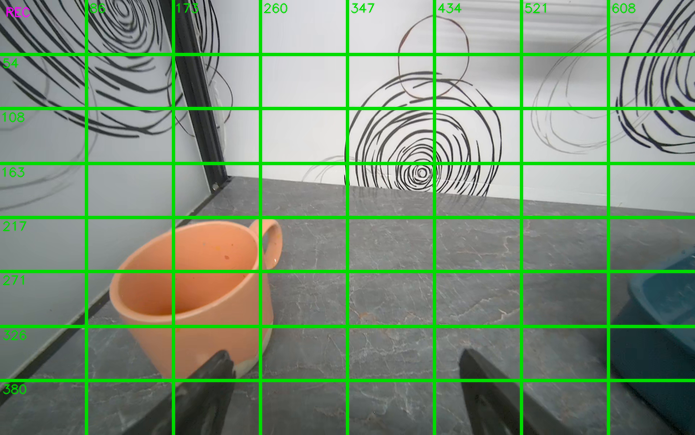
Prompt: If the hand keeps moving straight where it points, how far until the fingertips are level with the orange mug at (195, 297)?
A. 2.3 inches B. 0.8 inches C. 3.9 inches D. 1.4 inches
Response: C

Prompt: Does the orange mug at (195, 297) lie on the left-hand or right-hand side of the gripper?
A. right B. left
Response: B

